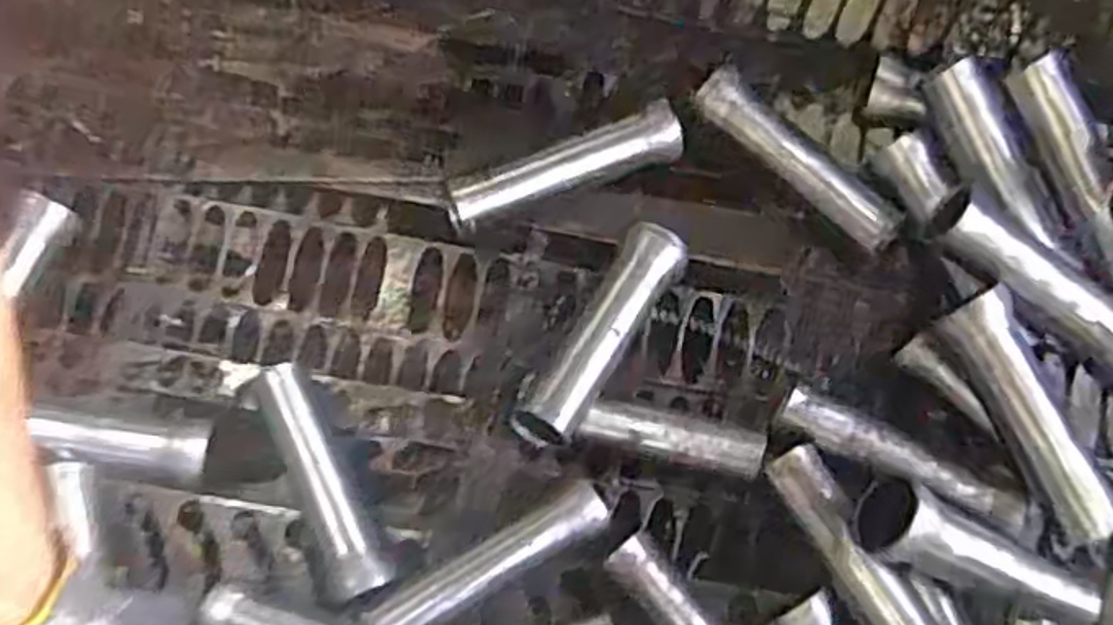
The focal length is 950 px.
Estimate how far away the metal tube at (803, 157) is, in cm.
75.6
